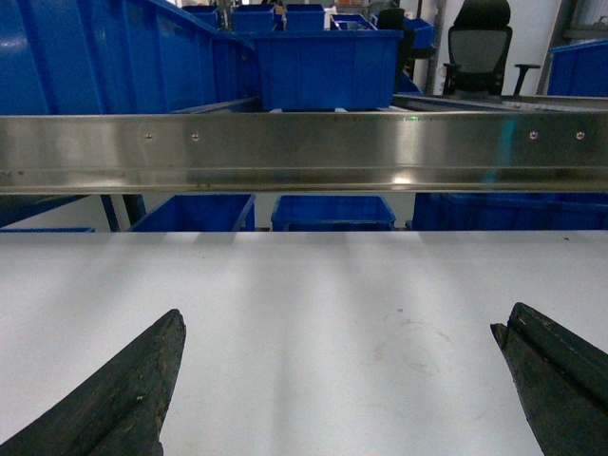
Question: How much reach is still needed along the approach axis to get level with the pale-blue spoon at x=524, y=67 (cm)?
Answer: no pale-blue spoon in view

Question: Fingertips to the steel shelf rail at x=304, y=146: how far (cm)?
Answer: 39.8 centimetres

